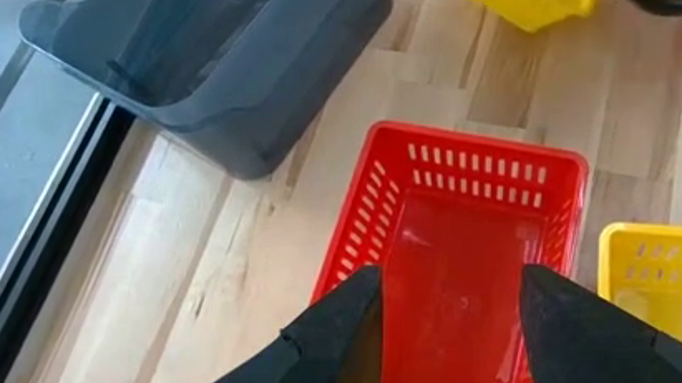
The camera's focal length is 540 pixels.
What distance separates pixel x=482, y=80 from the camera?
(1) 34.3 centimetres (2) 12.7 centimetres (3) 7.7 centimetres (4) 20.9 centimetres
(1) 34.3 centimetres
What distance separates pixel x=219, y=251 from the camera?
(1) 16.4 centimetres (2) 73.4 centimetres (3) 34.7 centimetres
(3) 34.7 centimetres
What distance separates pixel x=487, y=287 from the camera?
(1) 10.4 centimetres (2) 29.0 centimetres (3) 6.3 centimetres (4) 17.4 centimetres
(2) 29.0 centimetres
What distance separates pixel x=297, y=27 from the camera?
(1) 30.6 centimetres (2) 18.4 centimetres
(1) 30.6 centimetres
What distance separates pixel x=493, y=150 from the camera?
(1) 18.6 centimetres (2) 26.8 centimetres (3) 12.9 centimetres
(2) 26.8 centimetres
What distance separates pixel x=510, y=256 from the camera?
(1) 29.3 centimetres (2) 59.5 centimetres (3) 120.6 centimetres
(1) 29.3 centimetres
